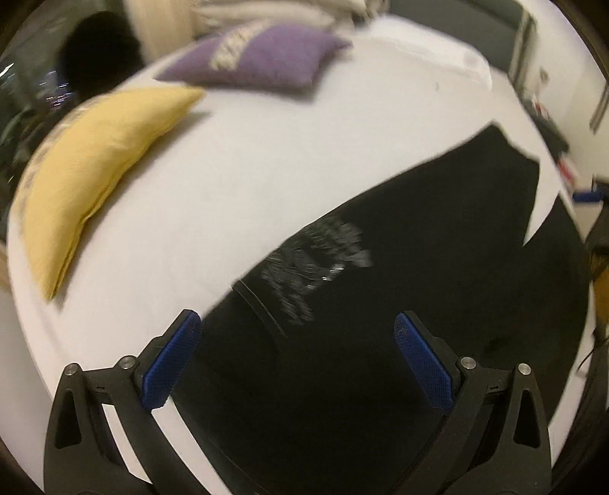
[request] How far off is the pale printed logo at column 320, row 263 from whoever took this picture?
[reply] 209 mm
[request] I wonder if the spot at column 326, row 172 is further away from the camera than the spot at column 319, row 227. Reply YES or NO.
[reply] YES
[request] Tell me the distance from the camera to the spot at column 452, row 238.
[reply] 223 mm
